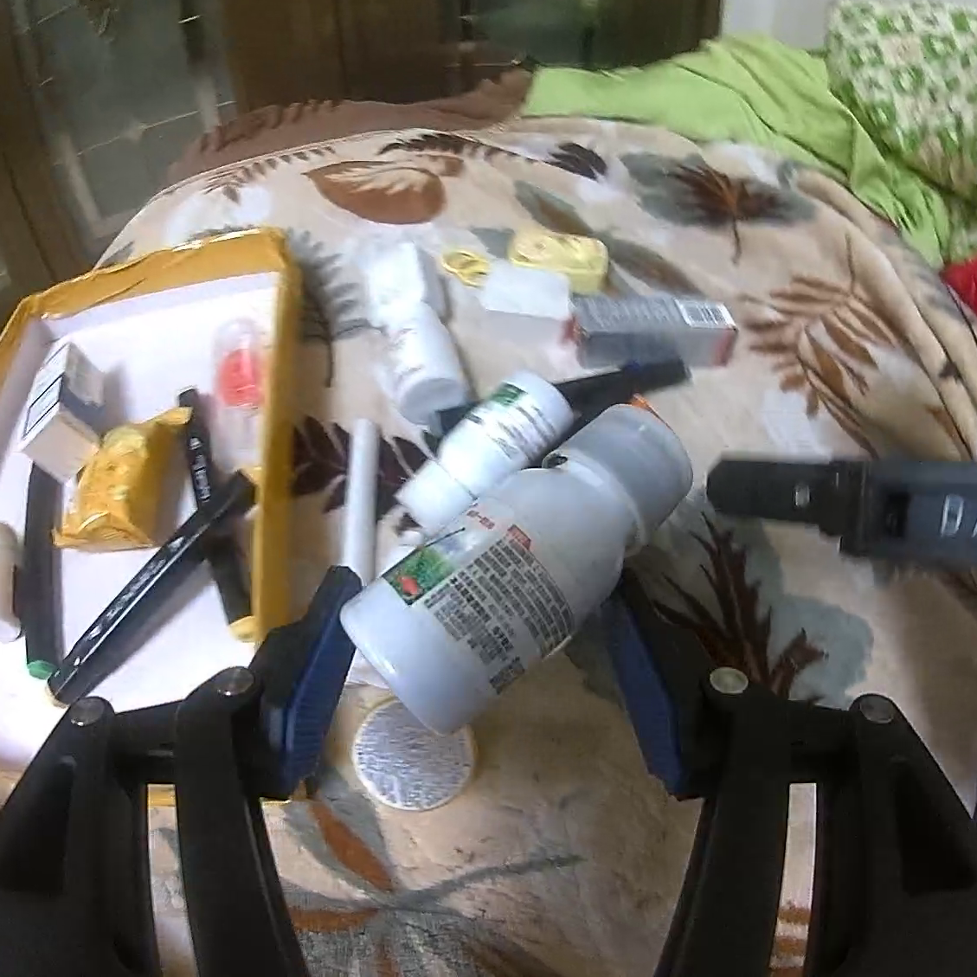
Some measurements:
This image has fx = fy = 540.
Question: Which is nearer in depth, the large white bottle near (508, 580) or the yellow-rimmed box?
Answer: I'd say the large white bottle.

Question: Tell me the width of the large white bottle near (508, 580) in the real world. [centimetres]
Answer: It measures about 3.2 centimeters.

